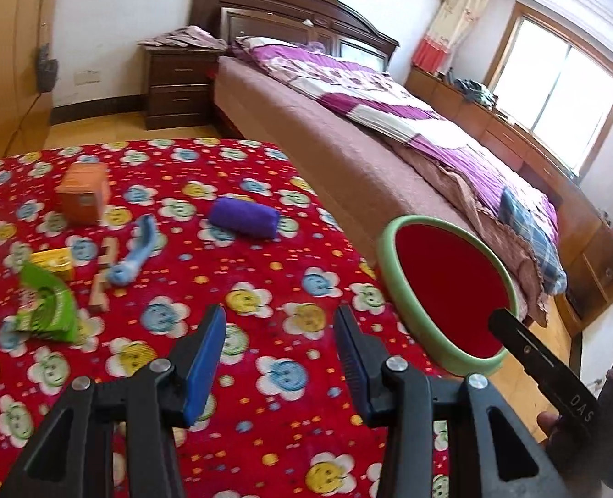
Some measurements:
Q: Please compare the point at (431, 99) and the point at (358, 105) and say which is nearer to the camera.
A: the point at (358, 105)
Q: Where in the image do you see the dark nightstand, and how far from the camera (in inches)?
A: (179, 87), 51.4 in
Q: Find a long bed. Give the pixel, then the depth in inches.
A: (355, 156), 33.4 in
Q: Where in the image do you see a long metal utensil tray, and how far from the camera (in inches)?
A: This photo doesn't show any long metal utensil tray.
Q: What's the camera depth reading for the point at (151, 87)?
A: about 47.5 in
Q: Estimate the distance that separates the point at (465, 116) and the green wrapper @ (46, 307).
A: about 132.0 in
